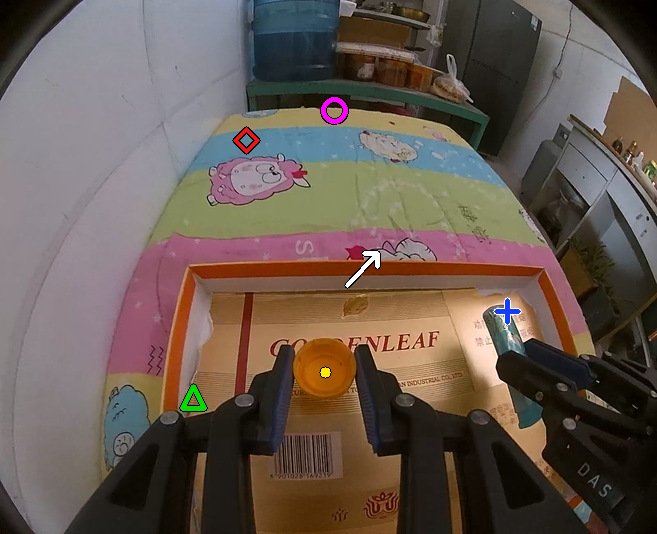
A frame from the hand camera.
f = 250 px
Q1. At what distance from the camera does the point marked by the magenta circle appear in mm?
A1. 413

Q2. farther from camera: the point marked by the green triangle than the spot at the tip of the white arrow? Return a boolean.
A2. false

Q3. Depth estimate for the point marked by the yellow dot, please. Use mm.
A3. 115

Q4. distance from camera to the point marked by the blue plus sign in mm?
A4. 133

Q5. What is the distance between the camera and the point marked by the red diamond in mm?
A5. 322

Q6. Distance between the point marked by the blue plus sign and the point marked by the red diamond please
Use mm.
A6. 385

